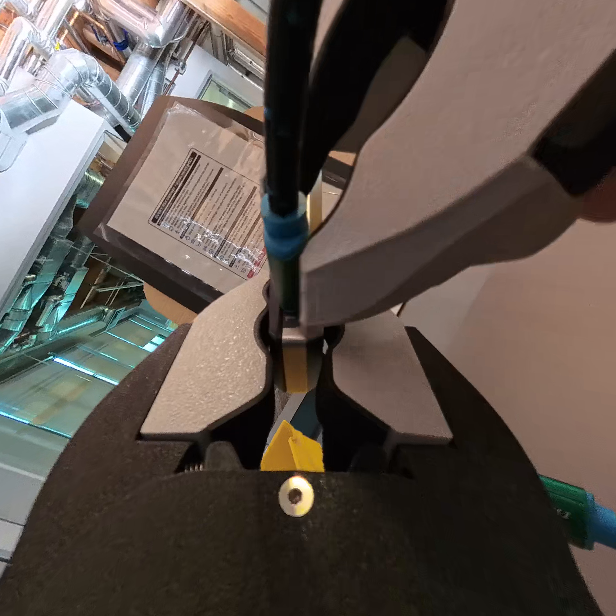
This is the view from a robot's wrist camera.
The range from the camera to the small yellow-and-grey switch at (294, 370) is 9 cm.
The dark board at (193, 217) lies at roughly 41 cm from the camera.
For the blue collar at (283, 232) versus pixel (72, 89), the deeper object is pixel (72, 89).
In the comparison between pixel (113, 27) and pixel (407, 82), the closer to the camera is pixel (407, 82).
